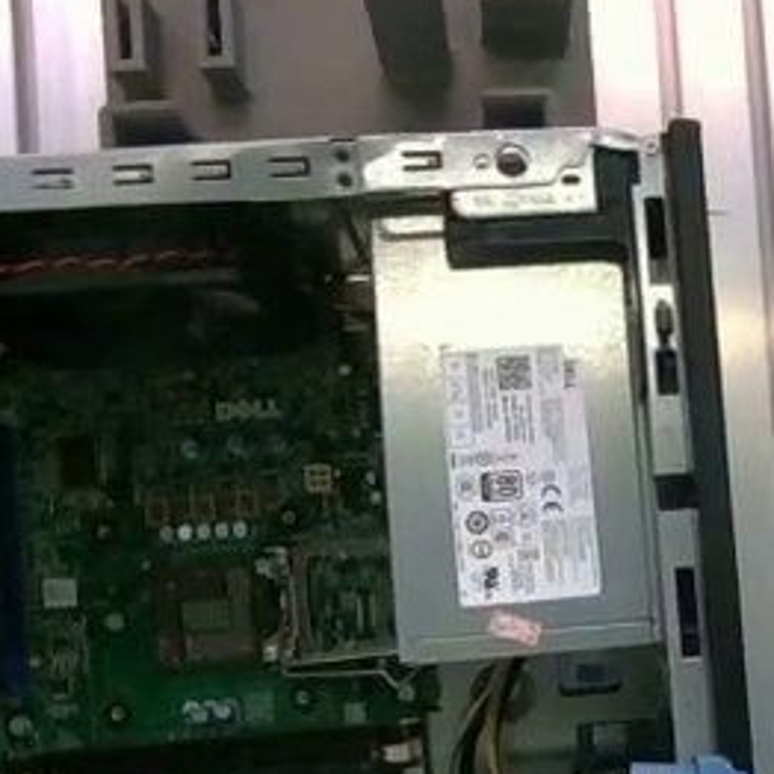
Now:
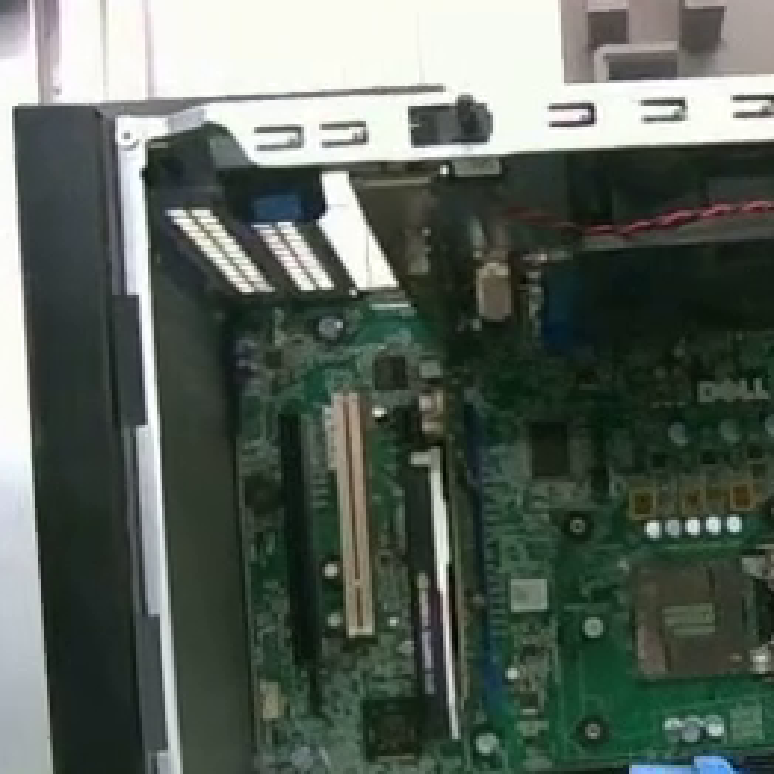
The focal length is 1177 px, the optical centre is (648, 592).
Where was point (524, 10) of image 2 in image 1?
[76, 67]
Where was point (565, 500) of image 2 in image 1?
[94, 508]
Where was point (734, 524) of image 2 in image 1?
[240, 529]
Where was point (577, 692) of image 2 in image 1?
[104, 680]
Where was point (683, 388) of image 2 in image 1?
[202, 407]
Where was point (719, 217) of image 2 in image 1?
[49, 271]
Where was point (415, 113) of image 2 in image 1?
out of view
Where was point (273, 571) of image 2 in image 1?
out of view
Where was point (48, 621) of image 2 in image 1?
out of view
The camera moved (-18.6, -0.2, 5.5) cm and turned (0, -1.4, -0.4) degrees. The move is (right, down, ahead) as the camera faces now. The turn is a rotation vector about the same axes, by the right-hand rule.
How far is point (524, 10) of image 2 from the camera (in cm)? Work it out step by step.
Match in image 1: (76, 67)
Lens distortion: too large to triangulate
Estimated depth ≈ 45.6 cm
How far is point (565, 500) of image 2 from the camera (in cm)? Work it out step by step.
Match in image 1: (94, 508)
Lens distortion: small
Without the rotation = (94, 508) rotated by (0, 1.4, 0.4) degrees = (129, 505)
Disparity in x = 129 - 565 = -436 px
Pixels from centre = 129 - 648 = -519 px
Depth = (focal length · move right - pixels from centre · move ahead) / disparity = (1177 · (-18.6) - (-519) · 5.5) / (-436) = (-21892.2 - (-2854.5)) / (-436) = -19037.7 / (-436) = 43.7 cm
